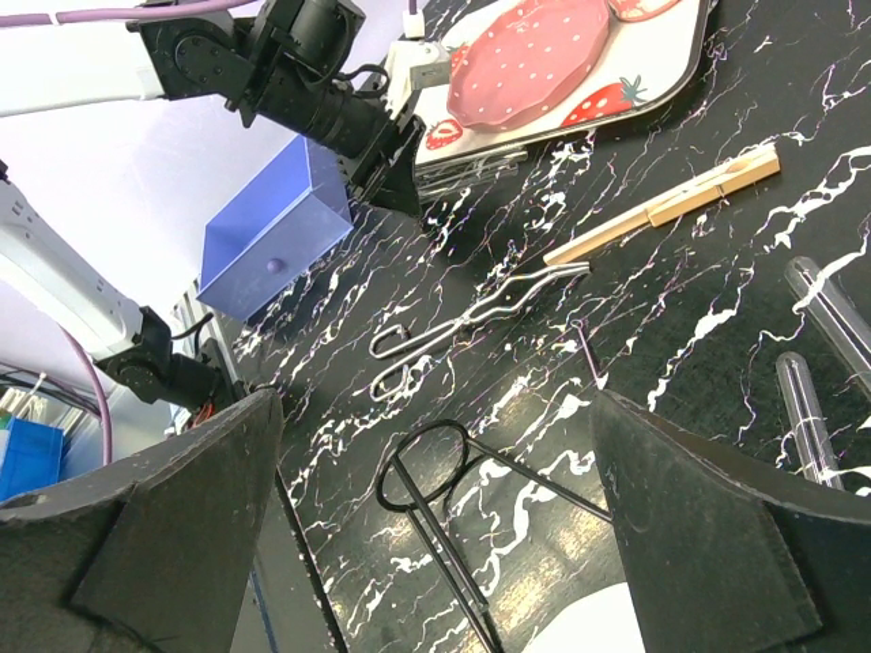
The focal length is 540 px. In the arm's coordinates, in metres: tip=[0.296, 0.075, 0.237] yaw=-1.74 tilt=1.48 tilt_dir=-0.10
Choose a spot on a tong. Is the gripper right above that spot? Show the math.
Tong: at (418, 346)
Going straight down, the gripper lands at: (668, 544)
Gap right in the image ~ -0.187 m
Gap up in the image ~ 0.204 m
Image right, in the arm's axes = (cos(yaw), sin(yaw)) = (cos(-1.74), sin(-1.74)) = (-0.168, -0.986)
Image up, in the arm's axes = (-sin(yaw), cos(yaw)) = (0.986, -0.168)
Move = gap right * image right + gap up * image up = -0.187 * (-0.168, -0.986) + 0.204 * (0.986, -0.168) = (0.233, 0.150) m
Target = tip + move = (0.296, 0.075) + (0.233, 0.150) = (0.529, 0.225) m
Distance to move = sqrt(0.233**2 + 0.150**2) = 0.277 m
Lined up (within 0.02 m)? 0.277 >= 0.02, so no
